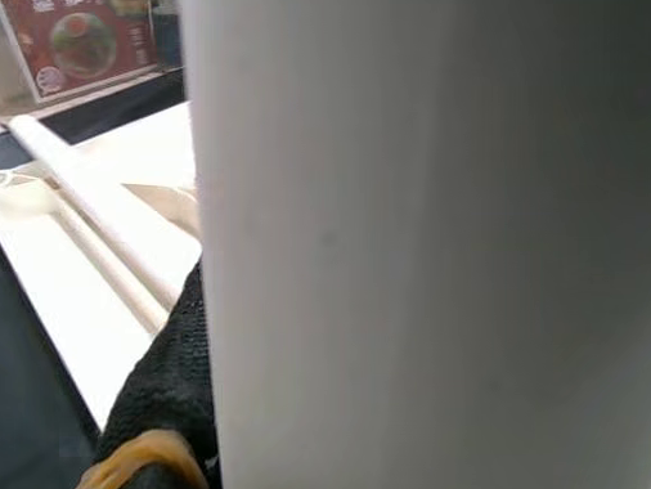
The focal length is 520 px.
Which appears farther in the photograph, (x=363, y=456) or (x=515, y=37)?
(x=363, y=456)

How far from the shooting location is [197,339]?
0.070 metres

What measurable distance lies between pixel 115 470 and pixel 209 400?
1.3cm

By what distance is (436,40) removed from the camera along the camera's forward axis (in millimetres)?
41

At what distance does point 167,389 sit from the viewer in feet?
0.219

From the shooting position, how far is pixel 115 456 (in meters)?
0.062

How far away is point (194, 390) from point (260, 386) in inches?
0.42

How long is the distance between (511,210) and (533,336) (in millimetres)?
14

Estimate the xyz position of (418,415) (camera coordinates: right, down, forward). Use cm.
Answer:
(1.0, 1.9, 5.8)

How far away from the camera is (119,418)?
0.065 m

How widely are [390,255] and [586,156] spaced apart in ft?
0.062

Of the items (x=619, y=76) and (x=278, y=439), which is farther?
(x=278, y=439)

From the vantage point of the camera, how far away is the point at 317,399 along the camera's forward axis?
2.35 inches

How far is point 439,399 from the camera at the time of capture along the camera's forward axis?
0.185 ft

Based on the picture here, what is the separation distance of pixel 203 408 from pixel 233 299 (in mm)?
17

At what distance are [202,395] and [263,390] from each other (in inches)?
0.41

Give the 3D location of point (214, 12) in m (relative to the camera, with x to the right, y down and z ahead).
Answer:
(-0.011, -0.022, 0.048)

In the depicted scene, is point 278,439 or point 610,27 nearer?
point 610,27

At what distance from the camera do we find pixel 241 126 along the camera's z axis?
0.051 metres

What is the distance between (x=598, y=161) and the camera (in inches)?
1.77

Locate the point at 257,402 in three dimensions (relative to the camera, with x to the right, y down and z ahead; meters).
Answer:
(-0.008, 0.019, 0.063)
